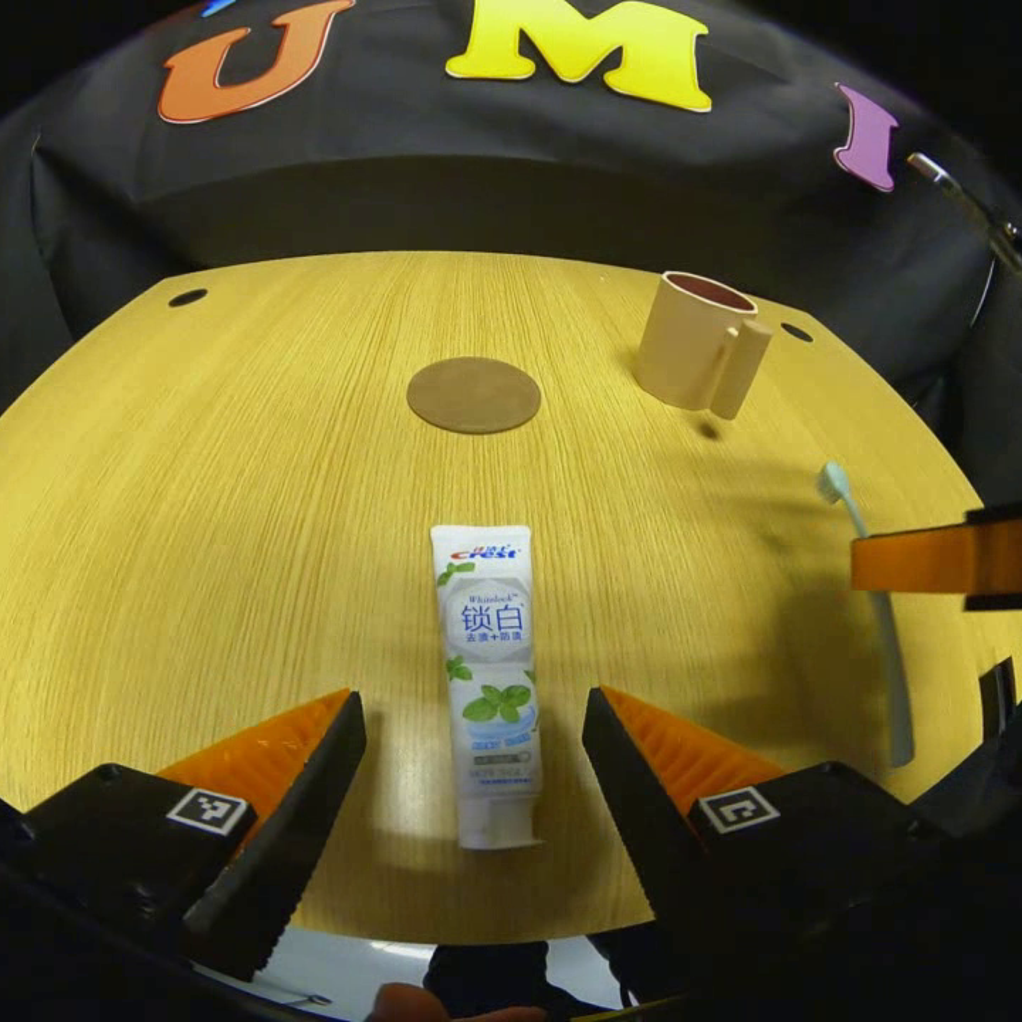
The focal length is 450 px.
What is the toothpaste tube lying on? It is lying on the wooden table.
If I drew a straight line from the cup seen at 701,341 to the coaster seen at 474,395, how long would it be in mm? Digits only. 161
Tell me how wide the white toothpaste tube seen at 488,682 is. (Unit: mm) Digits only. 31
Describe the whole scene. A two-jawed gripper with orange pads faces a light wooden table, with a white Crest toothpaste tube lying between its jaws. A brown coaster, a beige cup with a handle and a pale toothbrush are also there, with another orange gripper part at the right. Behind the table, colourful letters hang on a black backdrop.
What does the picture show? A gripper's view of a wooden table holding a toothpaste tube, a toothbrush, a round brown coaster and a cup.
